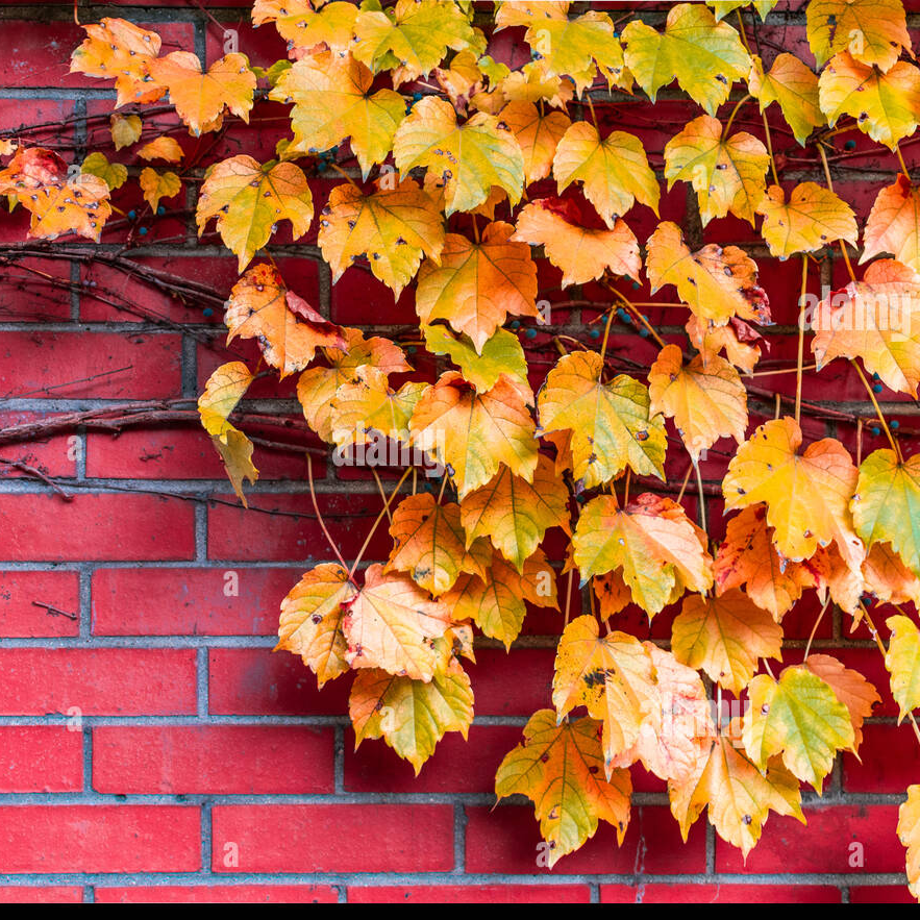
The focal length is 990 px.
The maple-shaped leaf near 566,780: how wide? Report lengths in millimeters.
129 mm

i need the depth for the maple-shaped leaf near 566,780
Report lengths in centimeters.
85 cm

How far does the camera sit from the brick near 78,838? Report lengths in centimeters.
90 cm

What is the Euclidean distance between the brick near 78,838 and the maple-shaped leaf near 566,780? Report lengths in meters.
0.44 m

